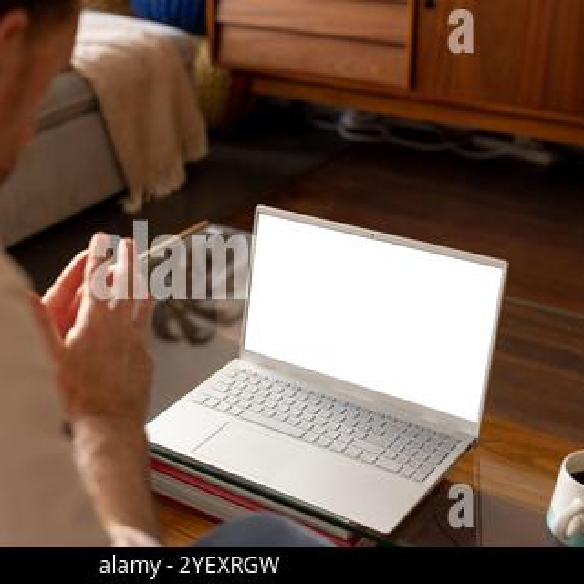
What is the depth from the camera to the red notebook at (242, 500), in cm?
100.0
